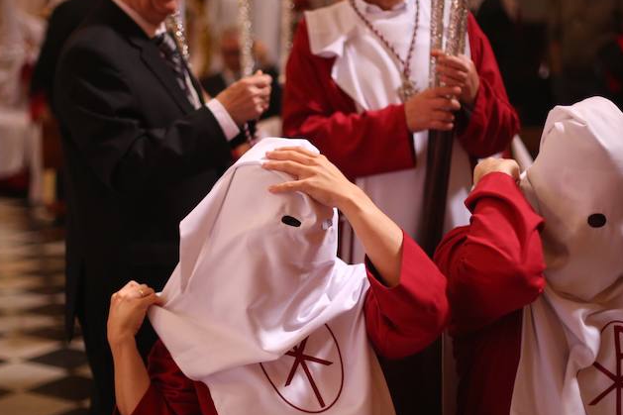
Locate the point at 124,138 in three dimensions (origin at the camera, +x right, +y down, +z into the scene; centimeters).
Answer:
(-49, -18, 256)

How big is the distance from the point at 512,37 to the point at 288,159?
15.7 ft

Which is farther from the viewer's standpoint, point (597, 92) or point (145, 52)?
point (597, 92)

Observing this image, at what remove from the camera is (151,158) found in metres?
2.55

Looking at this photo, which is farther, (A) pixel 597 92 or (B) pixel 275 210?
(A) pixel 597 92

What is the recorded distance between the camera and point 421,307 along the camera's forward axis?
5.59 feet

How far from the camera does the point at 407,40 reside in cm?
270

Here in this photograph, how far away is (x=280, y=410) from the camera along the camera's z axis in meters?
1.75

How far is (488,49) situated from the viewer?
108 inches

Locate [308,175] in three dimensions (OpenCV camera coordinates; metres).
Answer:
(-0.01, -0.06, 1.72)

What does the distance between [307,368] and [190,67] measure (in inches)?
56.3

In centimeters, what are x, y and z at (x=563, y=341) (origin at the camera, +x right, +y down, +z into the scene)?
(49, 26, 190)

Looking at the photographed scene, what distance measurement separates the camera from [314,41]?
270cm

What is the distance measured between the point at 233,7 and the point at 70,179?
540cm

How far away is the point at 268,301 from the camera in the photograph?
1.73 metres

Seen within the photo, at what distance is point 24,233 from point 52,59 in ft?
6.48

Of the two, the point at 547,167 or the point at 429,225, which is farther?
the point at 429,225

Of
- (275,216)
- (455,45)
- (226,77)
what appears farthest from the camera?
(226,77)

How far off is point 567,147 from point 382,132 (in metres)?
0.76

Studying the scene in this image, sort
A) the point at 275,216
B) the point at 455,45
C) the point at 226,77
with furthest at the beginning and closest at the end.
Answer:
the point at 226,77 → the point at 455,45 → the point at 275,216

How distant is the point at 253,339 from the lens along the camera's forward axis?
1.70m

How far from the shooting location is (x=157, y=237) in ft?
8.76

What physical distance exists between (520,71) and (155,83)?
4365 mm
